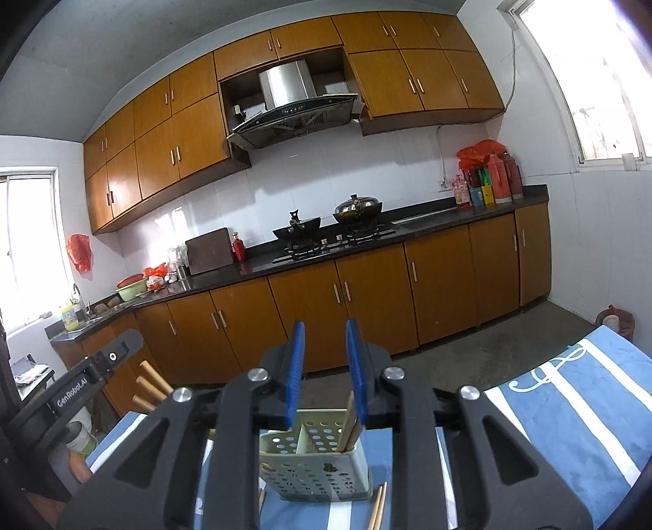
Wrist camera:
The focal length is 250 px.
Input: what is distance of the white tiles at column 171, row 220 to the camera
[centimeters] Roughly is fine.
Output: 191cm
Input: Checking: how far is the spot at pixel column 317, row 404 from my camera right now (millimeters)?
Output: 1262mm
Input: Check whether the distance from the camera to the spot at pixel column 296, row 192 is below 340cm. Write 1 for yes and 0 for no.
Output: 1
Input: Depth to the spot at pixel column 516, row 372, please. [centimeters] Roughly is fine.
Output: 95cm
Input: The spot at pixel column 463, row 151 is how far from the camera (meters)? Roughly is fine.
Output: 1.65m
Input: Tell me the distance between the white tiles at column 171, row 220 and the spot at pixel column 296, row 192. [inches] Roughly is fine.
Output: 46in
